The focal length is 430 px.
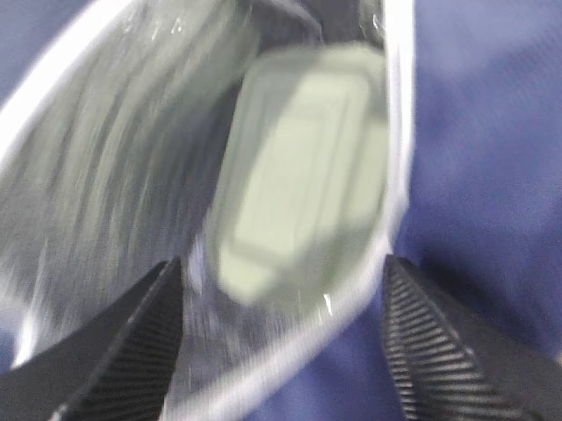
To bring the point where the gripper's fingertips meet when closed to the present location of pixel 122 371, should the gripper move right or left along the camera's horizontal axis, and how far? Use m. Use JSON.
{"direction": "left", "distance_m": 0.027}

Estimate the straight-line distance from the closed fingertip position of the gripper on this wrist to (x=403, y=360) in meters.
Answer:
0.038

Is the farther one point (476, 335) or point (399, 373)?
point (399, 373)

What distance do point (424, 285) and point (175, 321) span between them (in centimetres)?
6.2

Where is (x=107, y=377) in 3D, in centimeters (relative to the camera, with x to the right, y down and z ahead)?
(-2.9, 3.0, 7.1)

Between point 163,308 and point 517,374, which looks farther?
point 163,308

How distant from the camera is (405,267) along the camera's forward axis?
106 mm

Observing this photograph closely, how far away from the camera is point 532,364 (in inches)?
2.76

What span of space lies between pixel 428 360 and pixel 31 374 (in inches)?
2.79

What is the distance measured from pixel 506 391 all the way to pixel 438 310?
2.7 centimetres

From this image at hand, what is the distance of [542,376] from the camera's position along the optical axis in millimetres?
66

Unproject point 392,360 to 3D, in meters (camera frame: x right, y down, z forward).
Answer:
(0.027, 0.042, 0.109)

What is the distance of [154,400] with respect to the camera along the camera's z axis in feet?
0.317

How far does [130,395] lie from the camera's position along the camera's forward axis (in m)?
0.082

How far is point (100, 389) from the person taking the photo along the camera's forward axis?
0.068m

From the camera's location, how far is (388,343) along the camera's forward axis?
0.366 feet

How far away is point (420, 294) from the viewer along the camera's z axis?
0.310ft

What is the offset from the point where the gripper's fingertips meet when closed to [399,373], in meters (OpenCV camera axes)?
(0.029, 0.017, -0.018)

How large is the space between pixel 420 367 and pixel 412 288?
16mm

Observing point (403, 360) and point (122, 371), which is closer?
point (122, 371)

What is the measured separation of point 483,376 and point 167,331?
6.9 centimetres

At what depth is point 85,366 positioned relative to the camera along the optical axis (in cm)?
7.0

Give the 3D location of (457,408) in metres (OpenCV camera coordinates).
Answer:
(0.029, 0.036, 0.073)
